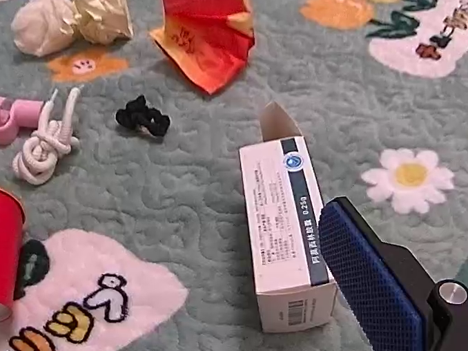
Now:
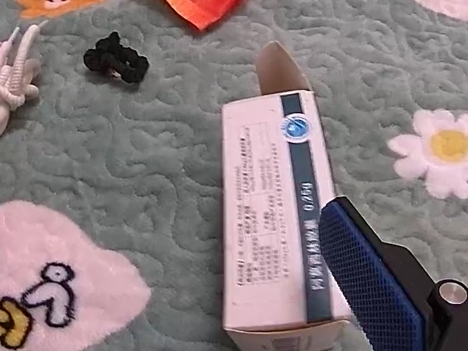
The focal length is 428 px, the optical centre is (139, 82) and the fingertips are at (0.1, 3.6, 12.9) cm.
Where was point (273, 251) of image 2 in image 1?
[283, 241]
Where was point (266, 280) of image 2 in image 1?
[281, 259]
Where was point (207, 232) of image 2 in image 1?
[226, 246]
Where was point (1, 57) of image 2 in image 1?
[46, 113]
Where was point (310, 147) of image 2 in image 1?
[304, 174]
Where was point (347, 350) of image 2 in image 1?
[340, 323]
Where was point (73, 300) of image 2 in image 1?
[126, 300]
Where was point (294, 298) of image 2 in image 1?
[301, 269]
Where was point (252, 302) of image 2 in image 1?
[273, 273]
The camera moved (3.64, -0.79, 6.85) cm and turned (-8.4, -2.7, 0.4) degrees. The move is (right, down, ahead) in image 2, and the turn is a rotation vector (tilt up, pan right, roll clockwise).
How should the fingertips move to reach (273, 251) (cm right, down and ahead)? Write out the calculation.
Same point in image 1: (283, 241)
Lens distortion: significant, but it mostly cancels in the depth
With the camera's turn undone = (283, 241) rotated by (8.4, 2.7, -0.4) degrees = (300, 174)
Disparity in y = 174 - 251 = -77 px
Pixels from centre = 174 - 82 = 92 px
Depth = (focal length · move down - pixels from centre · move ahead) / disparity = (428 · (-0.79) - 92 · 6.85) / (-77) = (-338.12 - 630.2) / (-77) = -968.32 / (-77) = 12.6 cm
Right of the camera ≈ 4.3 cm
Down from the camera ≈ 5.5 cm
From the fingertips = (right, down, depth) - fingertips = (4.3, 5.5, 12.6) - (0.1, 3.6, 12.9) = (4.2, 1.9, -0.3) cm
Is that point where the fingertips would close? maybe
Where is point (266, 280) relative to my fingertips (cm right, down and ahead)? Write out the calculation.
Same point in image 1: (281, 259)
Lens distortion: significant, but it mostly cancels in the depth
With the camera's turn undone = (281, 259) rotated by (8.4, 2.7, -0.4) degrees = (297, 190)
Disparity in y = 190 - 280 = -90 px
Pixels from centre = 190 - 82 = 108 px
Depth = (focal length · move down - pixels from centre · move ahead) / disparity = (428 · (-0.79) - 108 · 6.85) / (-90) = (-338.12 - 739.8) / (-90) = -1077.92 / (-90) = 12.0 cm
Right of the camera ≈ 4.0 cm
Down from the camera ≈ 6.2 cm
From the fingertips = (right, down, depth) - fingertips = (4.0, 6.2, 12.0) - (0.1, 3.6, 12.9) = (3.9, 2.6, -0.9) cm
Is that point where the fingertips would close? no
